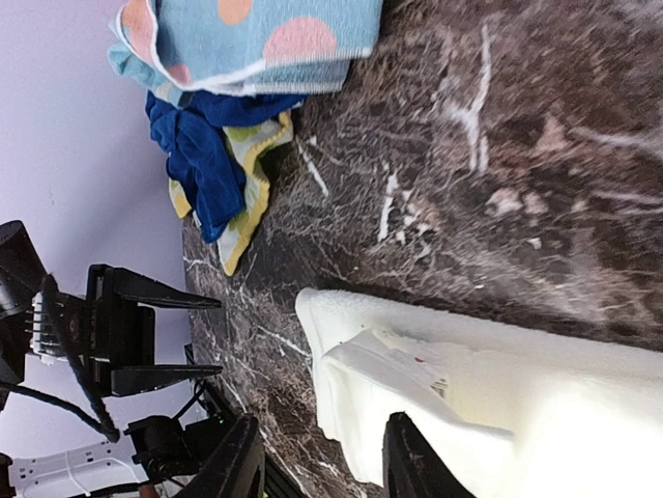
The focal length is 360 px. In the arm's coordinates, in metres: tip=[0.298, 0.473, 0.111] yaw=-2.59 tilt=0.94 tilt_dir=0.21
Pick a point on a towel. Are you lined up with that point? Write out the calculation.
Towel: pixel (265, 46)
Where the gripper would land if lowered vertically: (477, 343)
Offset right in the image ≈ -0.115 m
Offset up in the image ≈ 0.154 m
Image right, in the arm's axes = (cos(yaw), sin(yaw)) = (cos(-2.59), sin(-2.59)) = (-0.852, -0.524)
Image up, in the arm's axes = (-sin(yaw), cos(yaw)) = (0.524, -0.852)
Move = offset right × image right + offset up × image up = -0.115 × (-0.852, -0.524) + 0.154 × (0.524, -0.852) = (0.179, -0.071) m
New position = tip + move = (0.298, 0.473) + (0.179, -0.071) = (0.477, 0.402) m
Distance to move = √(0.179² + (-0.071)²) = 0.193 m
Lined up (within 0.02 m)? 0.193 ≥ 0.02, so no
